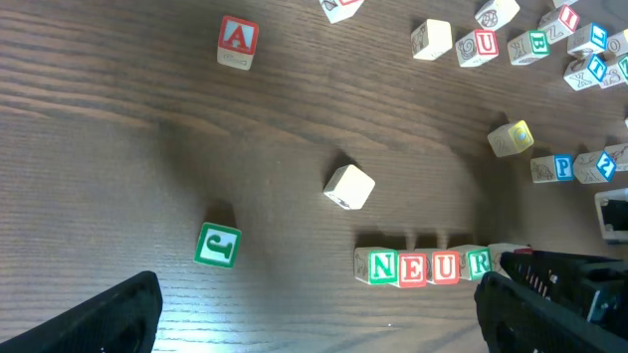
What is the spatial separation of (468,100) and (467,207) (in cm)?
12.5

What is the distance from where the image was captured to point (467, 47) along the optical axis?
1.199ft

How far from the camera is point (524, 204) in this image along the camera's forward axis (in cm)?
38.8

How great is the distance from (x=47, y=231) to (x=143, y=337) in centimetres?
21.7

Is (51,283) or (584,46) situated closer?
(51,283)

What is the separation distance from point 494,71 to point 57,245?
0.48 meters

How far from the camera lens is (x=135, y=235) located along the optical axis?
0.26 meters

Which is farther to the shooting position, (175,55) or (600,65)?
(600,65)

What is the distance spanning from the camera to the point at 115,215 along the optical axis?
0.838 feet

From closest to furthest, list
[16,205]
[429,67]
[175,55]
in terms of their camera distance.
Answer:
[16,205] → [175,55] → [429,67]

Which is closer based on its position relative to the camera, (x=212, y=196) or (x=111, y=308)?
(x=111, y=308)

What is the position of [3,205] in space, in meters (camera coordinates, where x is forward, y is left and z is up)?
(0.234, 0.226, -0.021)

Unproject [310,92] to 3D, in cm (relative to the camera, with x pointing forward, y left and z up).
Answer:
(31.8, 0.4, 8.2)

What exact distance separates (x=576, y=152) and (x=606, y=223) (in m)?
0.24

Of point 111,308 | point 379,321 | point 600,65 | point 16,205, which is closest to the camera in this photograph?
point 111,308

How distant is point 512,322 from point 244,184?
0.786 ft

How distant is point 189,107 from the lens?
28.2cm

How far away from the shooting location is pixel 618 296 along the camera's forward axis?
23.0 cm

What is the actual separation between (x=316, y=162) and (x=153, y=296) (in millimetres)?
230

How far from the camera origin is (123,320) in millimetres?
79

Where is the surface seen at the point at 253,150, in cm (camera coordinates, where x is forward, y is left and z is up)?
(29.5, 5.5, 2.3)

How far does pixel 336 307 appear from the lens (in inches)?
11.91

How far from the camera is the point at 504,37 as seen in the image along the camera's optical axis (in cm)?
40.7
